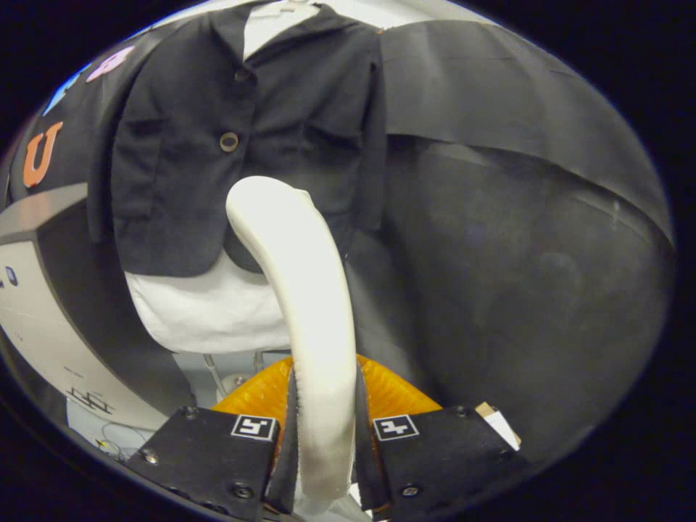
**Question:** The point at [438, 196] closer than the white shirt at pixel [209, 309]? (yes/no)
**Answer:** No

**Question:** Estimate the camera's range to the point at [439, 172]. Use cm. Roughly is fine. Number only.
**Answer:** 43

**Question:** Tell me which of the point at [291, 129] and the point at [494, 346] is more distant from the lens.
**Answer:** point at [494, 346]

